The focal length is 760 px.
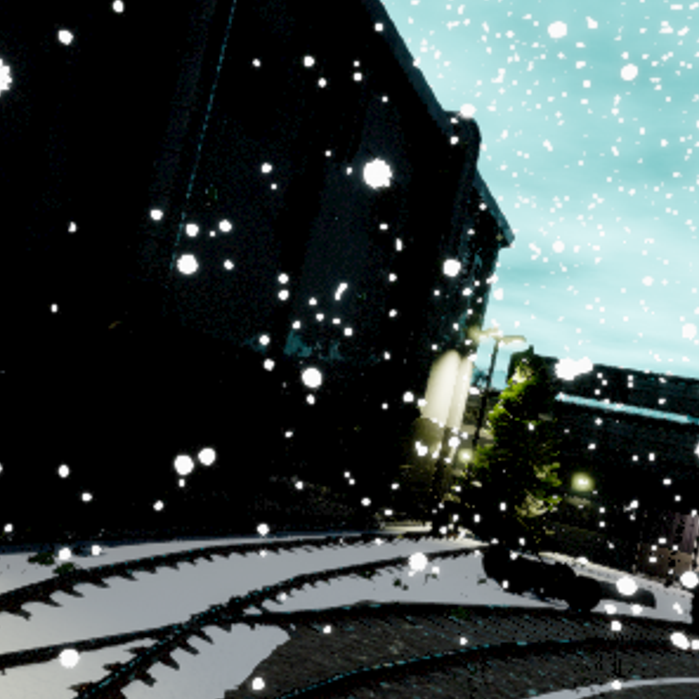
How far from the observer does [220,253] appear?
1884cm

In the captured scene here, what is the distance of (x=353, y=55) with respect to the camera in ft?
73.5

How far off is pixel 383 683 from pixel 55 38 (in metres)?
11.9

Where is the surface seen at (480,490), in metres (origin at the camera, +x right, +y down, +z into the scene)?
(5.88, 6.73, 36.49)

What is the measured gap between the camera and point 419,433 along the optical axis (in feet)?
119

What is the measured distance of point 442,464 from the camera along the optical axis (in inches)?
1561

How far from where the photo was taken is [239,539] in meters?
19.8

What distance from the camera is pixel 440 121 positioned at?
2883 cm

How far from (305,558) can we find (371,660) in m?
7.68

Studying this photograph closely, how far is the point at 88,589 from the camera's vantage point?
1065cm

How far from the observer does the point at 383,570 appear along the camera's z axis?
20239 mm

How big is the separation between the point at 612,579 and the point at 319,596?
75.6ft

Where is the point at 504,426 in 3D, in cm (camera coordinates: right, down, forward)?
(716, 385, 3781)

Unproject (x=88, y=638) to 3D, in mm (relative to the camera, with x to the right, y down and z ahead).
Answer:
(-3191, 3544, 8671)

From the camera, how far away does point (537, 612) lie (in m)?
18.9

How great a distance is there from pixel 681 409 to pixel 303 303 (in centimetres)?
2784

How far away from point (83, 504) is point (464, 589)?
1111 centimetres
